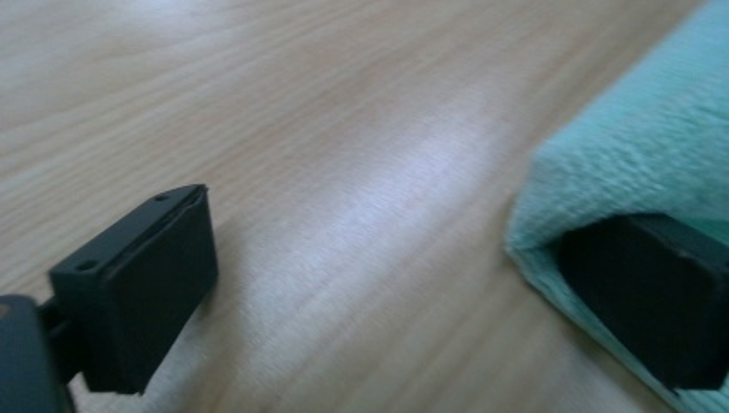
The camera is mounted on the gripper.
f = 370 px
From where the picture was taken, the cloth seen at <654, 147> is about 71 mm away.
The camera is separated from the point at <444, 174> by 110 mm.
Of the point at <291, 36> and the point at <322, 320>, the one sitting further away is the point at <291, 36>.
The distance between the lens and the point at <539, 231> is 86 mm.
The distance of the point at <322, 320> from the cloth seen at <654, 147> is about 80 mm.
